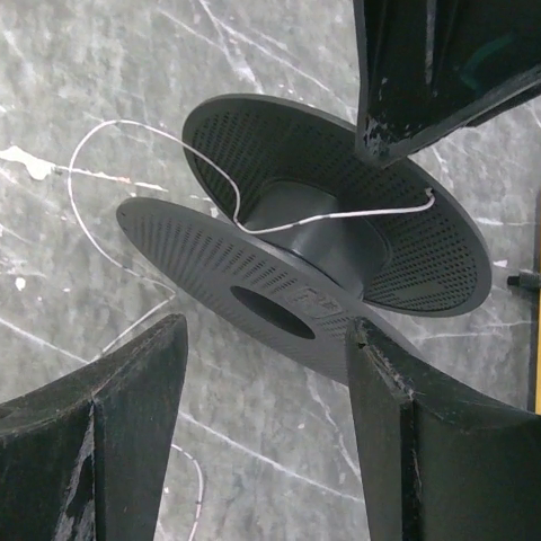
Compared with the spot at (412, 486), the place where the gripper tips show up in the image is higher.
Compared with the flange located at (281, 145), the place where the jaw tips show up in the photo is lower.
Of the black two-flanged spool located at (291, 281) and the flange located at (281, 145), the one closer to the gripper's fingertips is the black two-flanged spool.
